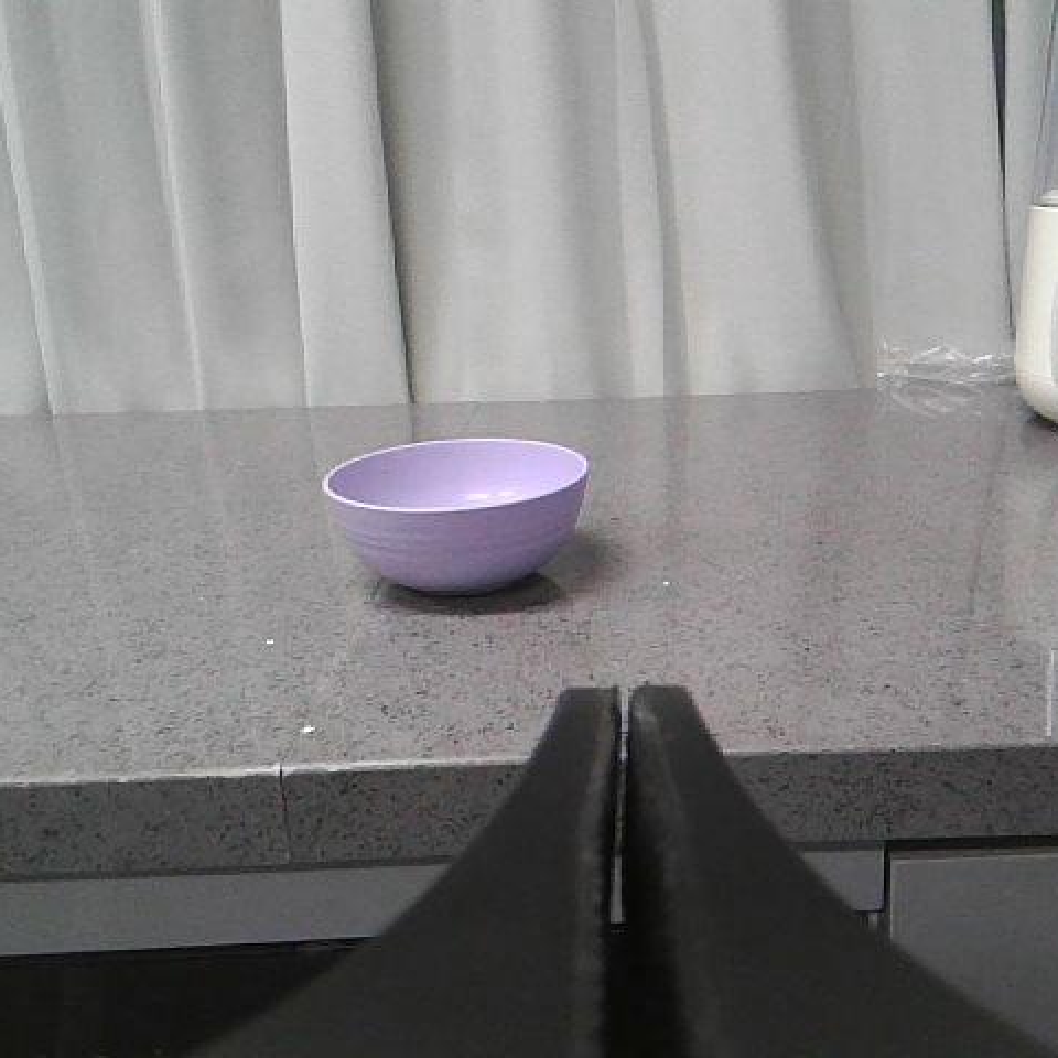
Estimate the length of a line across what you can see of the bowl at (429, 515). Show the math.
Actual size ≈ 11.3 cm
Endpoints: (336, 515), (576, 515)
Size in the image = 576 − 336 = 240 px
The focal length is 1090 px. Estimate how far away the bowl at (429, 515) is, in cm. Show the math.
Distance from the camera = focal length × actual size ÷ size in the image = 1090 × 11.3 ÷ 240 = 51.3 cm
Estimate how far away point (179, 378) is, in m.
1.00
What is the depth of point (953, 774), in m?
0.40
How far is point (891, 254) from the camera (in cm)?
100.0
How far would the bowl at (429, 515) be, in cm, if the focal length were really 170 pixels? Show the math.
Distance from the camera = focal length × actual size ÷ size in the image = 170 × 11.3 ÷ 240 = 8.0 cm
